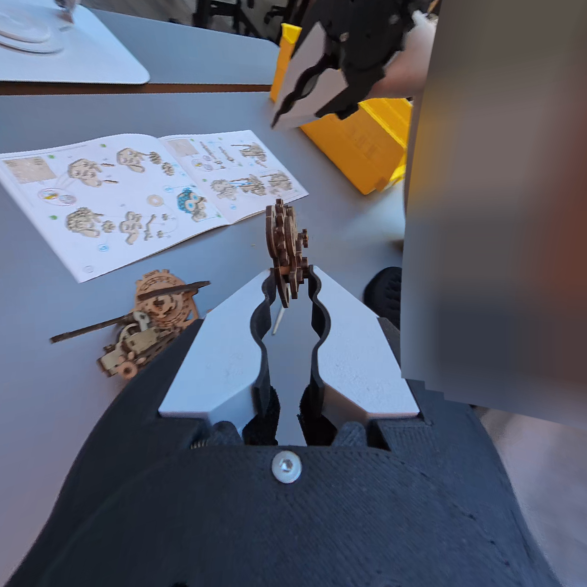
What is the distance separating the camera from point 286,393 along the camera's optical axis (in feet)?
0.756

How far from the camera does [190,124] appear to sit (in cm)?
34.4

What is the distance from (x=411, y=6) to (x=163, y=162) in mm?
270

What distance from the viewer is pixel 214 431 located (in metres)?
0.060

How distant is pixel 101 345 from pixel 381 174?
17.43 inches

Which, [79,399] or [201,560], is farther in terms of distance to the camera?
[79,399]

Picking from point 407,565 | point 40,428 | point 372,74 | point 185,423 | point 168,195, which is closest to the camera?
point 407,565

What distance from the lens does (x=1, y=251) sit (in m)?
0.186

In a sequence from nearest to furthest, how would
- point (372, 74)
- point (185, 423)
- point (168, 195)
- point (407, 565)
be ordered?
point (407, 565) < point (185, 423) < point (372, 74) < point (168, 195)

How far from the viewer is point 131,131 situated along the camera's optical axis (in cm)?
29.2

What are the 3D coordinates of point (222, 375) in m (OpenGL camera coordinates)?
(-0.021, -0.024, -0.074)

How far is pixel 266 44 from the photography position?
0.596 meters

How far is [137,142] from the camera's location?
28.0cm

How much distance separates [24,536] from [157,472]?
171mm

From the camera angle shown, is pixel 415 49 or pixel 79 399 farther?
pixel 415 49

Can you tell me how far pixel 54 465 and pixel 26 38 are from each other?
1.399ft

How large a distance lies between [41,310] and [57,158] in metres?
0.156

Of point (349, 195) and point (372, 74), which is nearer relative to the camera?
point (372, 74)

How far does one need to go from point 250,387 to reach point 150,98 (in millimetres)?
426

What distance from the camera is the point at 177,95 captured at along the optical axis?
0.361 m

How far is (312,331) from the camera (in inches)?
10.82

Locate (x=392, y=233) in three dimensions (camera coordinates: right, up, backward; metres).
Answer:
(0.177, 0.108, -0.446)

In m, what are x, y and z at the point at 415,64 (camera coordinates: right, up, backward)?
(0.121, 0.225, -0.245)
